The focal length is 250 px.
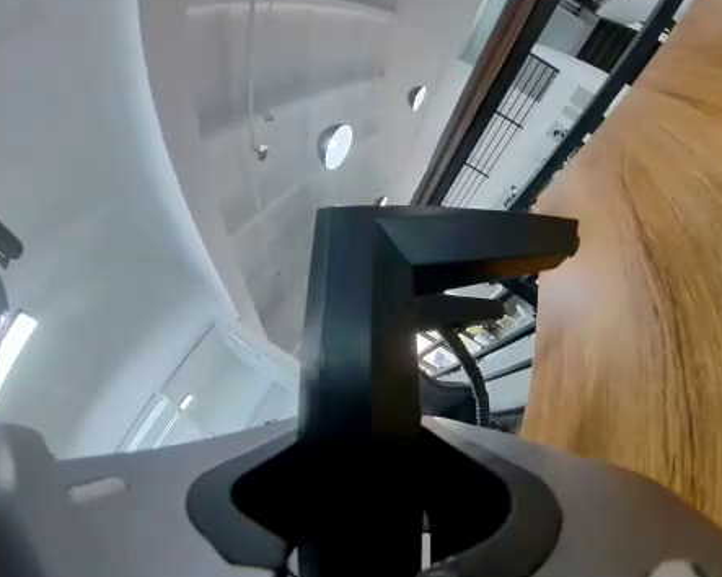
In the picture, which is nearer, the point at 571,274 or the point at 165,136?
the point at 571,274

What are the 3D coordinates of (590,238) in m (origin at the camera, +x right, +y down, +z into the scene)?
(0.276, -0.064, 0.227)

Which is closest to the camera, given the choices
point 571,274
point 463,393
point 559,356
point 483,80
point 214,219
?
point 559,356

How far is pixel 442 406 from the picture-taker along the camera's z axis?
85.0cm

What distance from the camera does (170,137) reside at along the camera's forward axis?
0.950 m

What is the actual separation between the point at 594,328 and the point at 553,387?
0.218 ft

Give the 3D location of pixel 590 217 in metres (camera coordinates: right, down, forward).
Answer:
(0.297, -0.096, 0.242)

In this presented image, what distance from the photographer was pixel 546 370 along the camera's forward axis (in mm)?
203

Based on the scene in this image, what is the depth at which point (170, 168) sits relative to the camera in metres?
1.082

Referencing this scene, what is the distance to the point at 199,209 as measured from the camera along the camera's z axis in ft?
4.601

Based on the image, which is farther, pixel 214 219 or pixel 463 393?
pixel 214 219

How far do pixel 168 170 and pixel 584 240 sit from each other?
1.712 meters

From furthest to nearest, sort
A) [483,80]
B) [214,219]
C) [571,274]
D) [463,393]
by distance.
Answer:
[214,219] > [463,393] > [483,80] > [571,274]

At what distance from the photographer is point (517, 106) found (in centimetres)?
416.4

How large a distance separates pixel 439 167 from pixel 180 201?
1.526m

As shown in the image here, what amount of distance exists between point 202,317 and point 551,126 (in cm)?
711.4

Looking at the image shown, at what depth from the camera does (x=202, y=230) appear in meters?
1.526

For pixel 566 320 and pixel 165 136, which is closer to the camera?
pixel 566 320

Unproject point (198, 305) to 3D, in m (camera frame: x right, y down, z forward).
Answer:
(-1.941, 0.188, 2.642)

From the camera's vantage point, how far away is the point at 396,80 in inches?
190.84

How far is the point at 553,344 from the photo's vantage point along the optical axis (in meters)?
0.213

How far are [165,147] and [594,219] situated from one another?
5.224 ft

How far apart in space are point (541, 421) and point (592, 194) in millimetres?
313
